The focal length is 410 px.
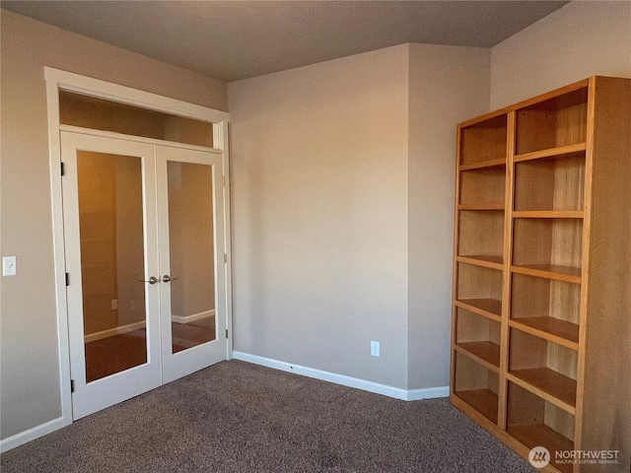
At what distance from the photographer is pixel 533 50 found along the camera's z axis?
8.96 feet

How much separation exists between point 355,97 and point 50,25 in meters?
2.14

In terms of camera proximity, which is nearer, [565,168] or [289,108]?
[565,168]

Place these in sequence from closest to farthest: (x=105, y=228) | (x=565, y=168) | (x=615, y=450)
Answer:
1. (x=615, y=450)
2. (x=565, y=168)
3. (x=105, y=228)

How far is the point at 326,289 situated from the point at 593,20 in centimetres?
252

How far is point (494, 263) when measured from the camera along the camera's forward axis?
2670 mm

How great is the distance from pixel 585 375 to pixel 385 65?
94.2 inches

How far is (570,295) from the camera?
2.47 metres

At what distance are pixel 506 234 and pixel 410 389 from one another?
142 centimetres

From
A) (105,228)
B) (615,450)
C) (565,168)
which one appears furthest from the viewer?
(105,228)

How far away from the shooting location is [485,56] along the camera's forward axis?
313 cm

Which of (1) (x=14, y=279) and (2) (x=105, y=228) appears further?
(2) (x=105, y=228)

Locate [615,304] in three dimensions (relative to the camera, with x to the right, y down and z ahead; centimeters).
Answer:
(151, 34, 206)

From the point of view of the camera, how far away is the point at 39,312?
8.80ft

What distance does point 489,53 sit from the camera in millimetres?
3127

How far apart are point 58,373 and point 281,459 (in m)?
1.63

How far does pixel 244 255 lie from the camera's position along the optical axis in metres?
3.98

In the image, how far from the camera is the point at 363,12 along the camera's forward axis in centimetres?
252

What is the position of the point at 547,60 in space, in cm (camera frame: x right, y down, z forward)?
(148, -112, 262)

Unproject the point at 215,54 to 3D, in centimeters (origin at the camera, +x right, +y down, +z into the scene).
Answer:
(-78, -142, 322)

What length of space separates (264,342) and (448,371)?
1667 millimetres

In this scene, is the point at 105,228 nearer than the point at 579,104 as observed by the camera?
No

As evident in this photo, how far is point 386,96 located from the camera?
3.12m
